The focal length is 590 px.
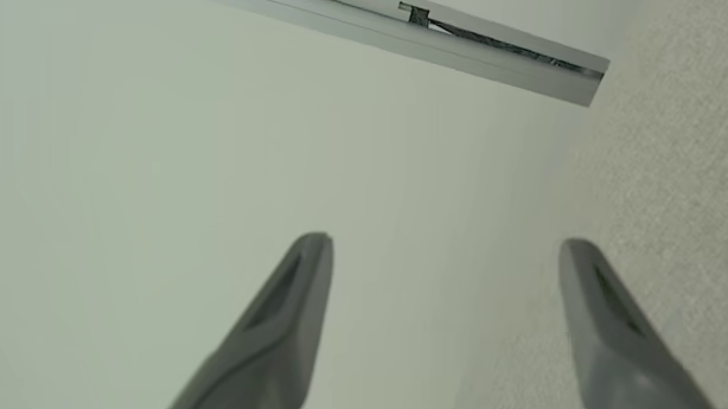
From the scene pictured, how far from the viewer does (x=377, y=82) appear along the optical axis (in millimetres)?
699

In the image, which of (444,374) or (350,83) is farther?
(444,374)

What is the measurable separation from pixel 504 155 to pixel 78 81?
52.3 centimetres

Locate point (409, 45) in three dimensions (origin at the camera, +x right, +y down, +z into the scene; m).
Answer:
(0.054, -0.183, 0.673)

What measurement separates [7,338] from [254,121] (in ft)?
1.968

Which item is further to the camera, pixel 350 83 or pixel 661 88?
pixel 350 83

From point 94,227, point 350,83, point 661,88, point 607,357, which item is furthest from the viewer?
point 94,227

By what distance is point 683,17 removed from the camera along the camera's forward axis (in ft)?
0.912

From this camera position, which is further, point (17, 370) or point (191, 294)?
point (17, 370)

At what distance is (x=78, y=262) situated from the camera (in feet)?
2.956

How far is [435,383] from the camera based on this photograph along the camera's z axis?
38.33 inches

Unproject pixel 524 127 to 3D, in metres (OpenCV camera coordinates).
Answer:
(0.200, -0.097, 0.706)

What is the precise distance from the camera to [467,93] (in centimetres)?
69.2

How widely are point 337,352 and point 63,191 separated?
453mm

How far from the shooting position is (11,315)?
97.5 cm

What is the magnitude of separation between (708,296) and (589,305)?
0.492ft

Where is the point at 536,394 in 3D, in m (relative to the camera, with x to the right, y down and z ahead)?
(0.102, 0.113, 0.331)

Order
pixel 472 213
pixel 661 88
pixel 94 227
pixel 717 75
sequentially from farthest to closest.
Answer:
pixel 94 227
pixel 472 213
pixel 661 88
pixel 717 75

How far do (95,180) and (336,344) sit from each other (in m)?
0.416

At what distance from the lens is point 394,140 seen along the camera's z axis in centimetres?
73.6

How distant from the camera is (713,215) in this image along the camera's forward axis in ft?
0.682

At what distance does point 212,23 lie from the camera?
68.5 cm

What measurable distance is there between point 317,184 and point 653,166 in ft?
1.824
